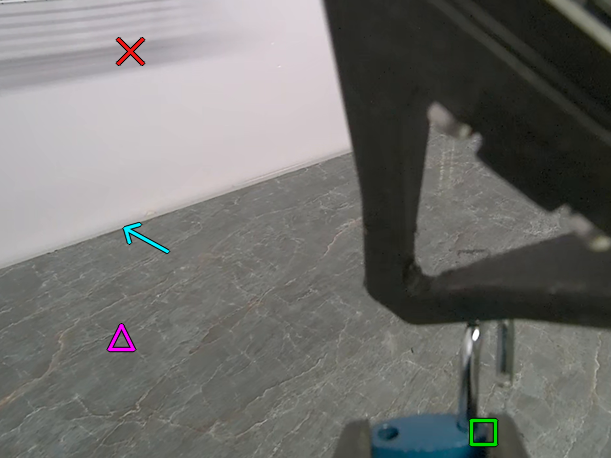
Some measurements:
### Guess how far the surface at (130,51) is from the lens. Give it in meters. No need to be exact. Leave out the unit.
0.56

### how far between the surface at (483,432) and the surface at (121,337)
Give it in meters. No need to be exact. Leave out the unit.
0.44

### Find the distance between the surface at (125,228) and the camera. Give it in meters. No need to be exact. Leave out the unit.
0.61

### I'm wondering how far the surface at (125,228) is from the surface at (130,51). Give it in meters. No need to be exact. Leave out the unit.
0.19

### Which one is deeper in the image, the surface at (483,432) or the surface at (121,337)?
surface at (121,337)

